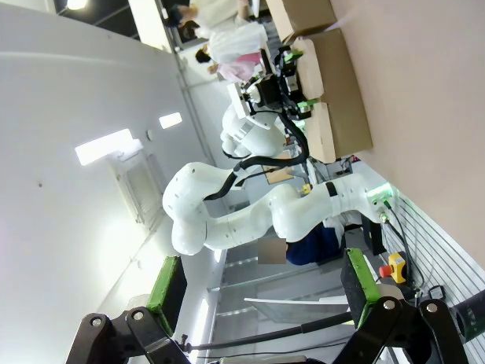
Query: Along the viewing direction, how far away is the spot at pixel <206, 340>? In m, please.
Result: ~3.00 m
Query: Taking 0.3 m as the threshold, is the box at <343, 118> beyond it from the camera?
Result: yes
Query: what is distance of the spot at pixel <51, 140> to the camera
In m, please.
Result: ~1.81 m
